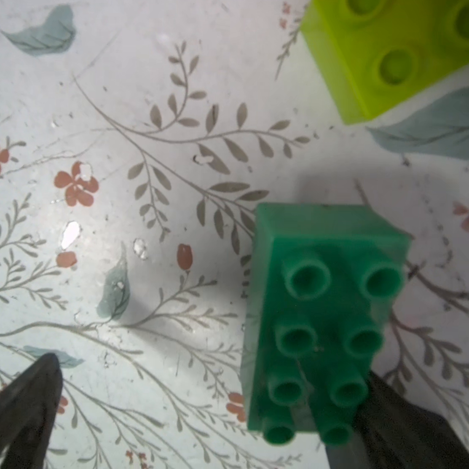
### The loose dark green brick at <324, 314>: offset from the fingertips, in the hand frame?
A) right: 31 mm, down: 34 mm, back: 9 mm B) right: 31 mm, up: 34 mm, back: 9 mm C) left: 31 mm, down: 34 mm, back: 9 mm D) left: 31 mm, up: 34 mm, back: 9 mm
B)

